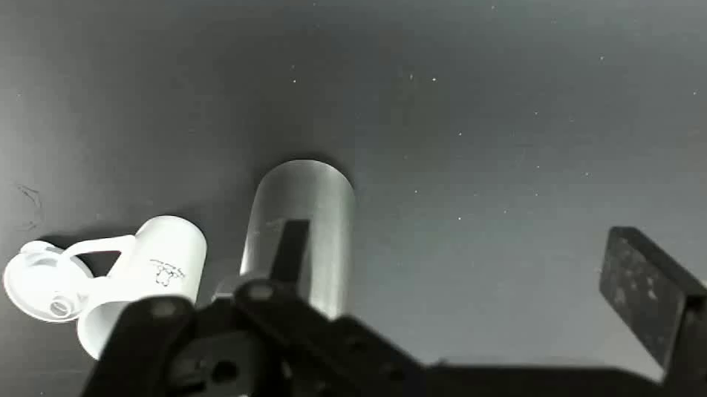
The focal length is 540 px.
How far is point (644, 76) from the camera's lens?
47.5 centimetres

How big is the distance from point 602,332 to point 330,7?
1.605 ft

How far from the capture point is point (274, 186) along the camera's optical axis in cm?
48.9

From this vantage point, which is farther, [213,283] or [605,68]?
[213,283]

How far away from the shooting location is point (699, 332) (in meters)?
0.10

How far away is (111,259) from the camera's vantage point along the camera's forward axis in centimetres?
56.3

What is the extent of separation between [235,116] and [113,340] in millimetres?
403

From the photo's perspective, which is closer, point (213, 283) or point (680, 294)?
point (680, 294)

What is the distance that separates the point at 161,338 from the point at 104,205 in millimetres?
479

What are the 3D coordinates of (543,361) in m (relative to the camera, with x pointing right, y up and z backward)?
(0.232, -0.198, -0.669)

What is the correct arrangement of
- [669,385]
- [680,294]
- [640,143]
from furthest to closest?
1. [640,143]
2. [680,294]
3. [669,385]

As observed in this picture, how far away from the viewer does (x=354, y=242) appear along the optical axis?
1.852 ft

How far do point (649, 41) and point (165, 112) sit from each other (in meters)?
0.42

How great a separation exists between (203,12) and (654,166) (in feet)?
1.44

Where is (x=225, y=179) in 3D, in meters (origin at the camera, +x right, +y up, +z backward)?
(-0.122, 0.019, -0.520)

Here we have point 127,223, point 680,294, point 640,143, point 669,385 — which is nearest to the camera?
point 669,385

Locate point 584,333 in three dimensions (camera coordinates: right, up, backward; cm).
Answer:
(27.2, -15.9, -64.7)

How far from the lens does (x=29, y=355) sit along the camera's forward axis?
0.64 meters

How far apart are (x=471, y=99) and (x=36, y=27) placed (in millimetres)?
367

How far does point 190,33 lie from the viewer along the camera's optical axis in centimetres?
44.4

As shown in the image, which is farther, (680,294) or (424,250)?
(424,250)

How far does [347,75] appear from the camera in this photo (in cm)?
46.7

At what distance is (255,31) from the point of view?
0.45m
